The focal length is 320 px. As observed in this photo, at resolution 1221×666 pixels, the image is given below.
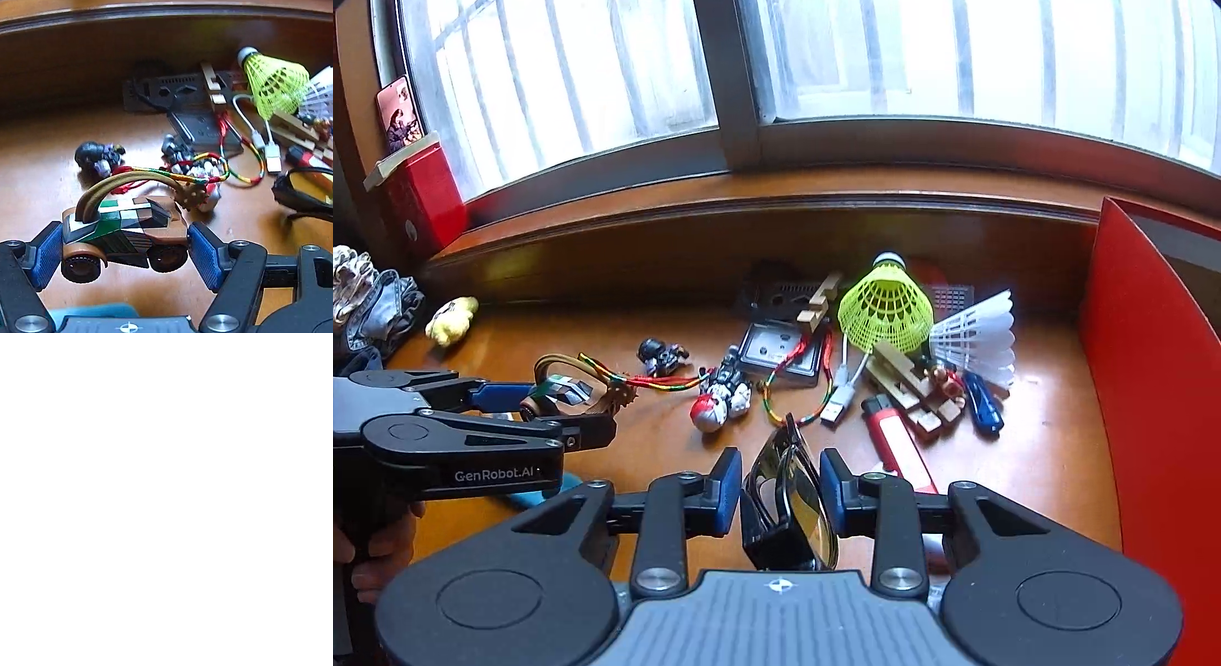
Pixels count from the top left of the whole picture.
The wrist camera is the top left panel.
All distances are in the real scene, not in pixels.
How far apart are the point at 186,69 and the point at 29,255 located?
0.283m

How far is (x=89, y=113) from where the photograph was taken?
311 mm

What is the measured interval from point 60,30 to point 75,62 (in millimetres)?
37

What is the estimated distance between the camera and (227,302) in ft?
0.226

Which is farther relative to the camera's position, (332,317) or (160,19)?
(160,19)

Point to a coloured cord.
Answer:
[165,175]

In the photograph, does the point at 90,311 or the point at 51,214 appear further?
the point at 51,214

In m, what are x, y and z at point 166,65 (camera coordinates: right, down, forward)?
(0.001, -0.105, 0.328)

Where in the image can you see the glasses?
(312,186)

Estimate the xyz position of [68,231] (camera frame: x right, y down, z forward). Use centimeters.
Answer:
(-4.2, 2.9, 13.5)

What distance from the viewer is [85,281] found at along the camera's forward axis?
0.452 ft

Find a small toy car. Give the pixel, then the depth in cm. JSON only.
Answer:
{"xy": [122, 229], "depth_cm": 13.4}

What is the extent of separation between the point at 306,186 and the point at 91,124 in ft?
0.671

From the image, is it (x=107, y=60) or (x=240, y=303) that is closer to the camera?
(x=240, y=303)

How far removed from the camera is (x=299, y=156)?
0.908 ft

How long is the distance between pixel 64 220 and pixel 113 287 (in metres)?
0.074

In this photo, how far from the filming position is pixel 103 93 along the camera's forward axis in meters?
0.326

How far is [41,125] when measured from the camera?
0.958 feet

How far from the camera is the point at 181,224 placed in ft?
0.473

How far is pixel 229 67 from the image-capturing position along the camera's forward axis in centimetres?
34.7
